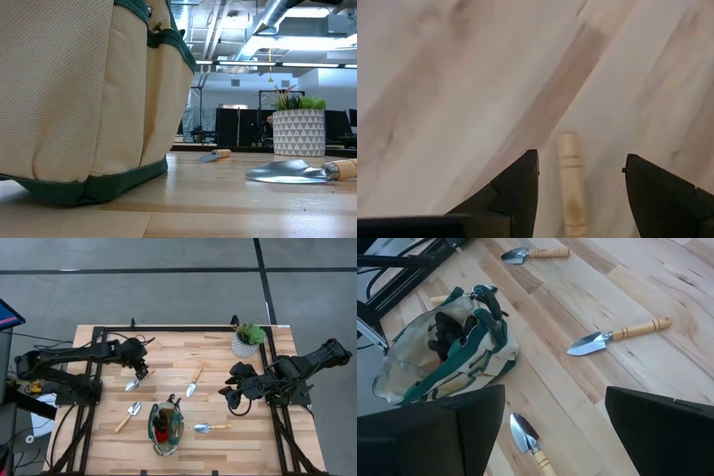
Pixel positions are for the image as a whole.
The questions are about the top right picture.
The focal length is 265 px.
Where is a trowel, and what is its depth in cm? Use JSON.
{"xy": [573, 196], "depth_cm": 19.6}
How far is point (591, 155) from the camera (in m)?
0.22
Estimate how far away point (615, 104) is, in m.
0.23
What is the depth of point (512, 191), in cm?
7.0
